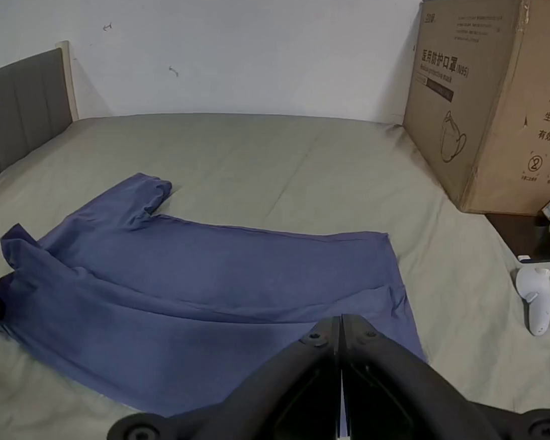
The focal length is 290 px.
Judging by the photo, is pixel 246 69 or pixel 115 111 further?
pixel 115 111

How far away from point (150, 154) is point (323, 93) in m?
0.640

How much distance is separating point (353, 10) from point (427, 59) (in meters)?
0.316

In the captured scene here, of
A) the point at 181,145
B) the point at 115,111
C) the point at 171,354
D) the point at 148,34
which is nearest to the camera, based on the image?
the point at 171,354

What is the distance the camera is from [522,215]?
0.495 metres

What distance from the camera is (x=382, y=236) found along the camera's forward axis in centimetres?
46.4

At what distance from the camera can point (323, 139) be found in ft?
2.729

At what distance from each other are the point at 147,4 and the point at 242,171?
0.864m

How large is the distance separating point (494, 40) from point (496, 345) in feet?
1.788

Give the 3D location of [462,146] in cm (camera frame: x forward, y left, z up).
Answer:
(51.9, -40.9, 16.2)

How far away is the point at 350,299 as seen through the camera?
1.210ft

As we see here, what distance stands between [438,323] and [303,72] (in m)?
0.930

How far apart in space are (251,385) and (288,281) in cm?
33.9

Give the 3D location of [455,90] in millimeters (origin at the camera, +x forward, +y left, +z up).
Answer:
(543, -424, 316)

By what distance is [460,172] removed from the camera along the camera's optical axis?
532 mm

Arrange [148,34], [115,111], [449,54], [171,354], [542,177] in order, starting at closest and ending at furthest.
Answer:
[171,354] < [542,177] < [449,54] < [148,34] < [115,111]

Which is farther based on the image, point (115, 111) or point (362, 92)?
point (115, 111)

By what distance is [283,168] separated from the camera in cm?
67.9

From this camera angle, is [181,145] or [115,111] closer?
[181,145]

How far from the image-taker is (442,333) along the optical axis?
0.310m

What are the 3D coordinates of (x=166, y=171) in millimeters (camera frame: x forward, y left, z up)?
(676, 272, 111)

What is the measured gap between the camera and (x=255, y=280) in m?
0.409

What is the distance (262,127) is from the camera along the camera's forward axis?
35.74 inches
